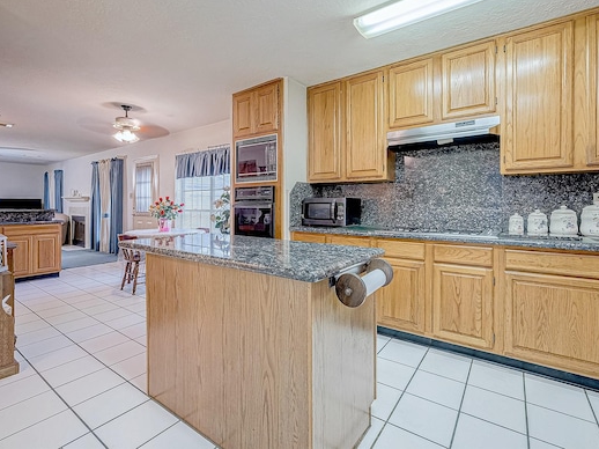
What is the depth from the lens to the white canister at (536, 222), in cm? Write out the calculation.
Opposite edges: (537, 208), (537, 236)
Actual size across the view ≈ 20.7 cm
Size in pixels = 236 − 208 = 28 px
Focal length ≈ 320 px
Depth = focal length × actual size / size in pixels = 320 × 20.7 / 28 = 236.6 cm
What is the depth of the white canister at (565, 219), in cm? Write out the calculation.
Opposite edges: (563, 204), (563, 237)
Actual size across the view ≈ 23.6 cm
Size in pixels = 237 − 204 = 33 px
Depth = focal length × actual size / size in pixels = 320 × 23.6 / 33 = 228.8 cm
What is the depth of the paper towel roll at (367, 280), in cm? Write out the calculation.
Opposite edges: (336, 297), (392, 269)
Actual size across the view ≈ 23.6 cm
Size in pixels = √((392 − 336)² + (297 − 269)²) = 63 px
Depth = focal length × actual size / size in pixels = 320 × 23.6 / 63 = 119.9 cm
